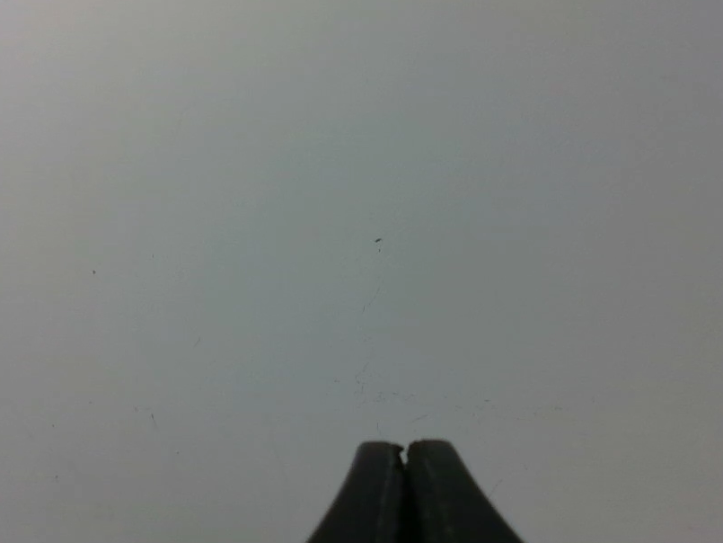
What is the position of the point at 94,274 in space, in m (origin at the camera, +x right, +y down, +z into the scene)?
(-0.156, 0.002, 0.480)

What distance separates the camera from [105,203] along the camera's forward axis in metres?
0.47

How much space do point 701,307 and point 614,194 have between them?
7.2 centimetres

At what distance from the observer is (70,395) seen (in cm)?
49.1

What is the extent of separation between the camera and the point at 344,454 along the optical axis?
46.0cm

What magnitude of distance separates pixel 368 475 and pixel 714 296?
13.97 inches

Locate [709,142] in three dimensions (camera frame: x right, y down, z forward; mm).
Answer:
(173, -64, 404)

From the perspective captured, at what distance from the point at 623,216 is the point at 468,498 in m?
0.35

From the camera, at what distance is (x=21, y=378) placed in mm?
497

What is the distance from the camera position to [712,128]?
0.40 meters

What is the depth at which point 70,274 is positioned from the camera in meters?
0.48

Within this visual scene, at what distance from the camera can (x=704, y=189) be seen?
407 millimetres

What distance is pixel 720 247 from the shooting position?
408 millimetres

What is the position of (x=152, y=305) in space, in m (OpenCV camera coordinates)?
(-0.121, 0.020, 0.475)

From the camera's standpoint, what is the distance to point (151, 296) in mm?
475
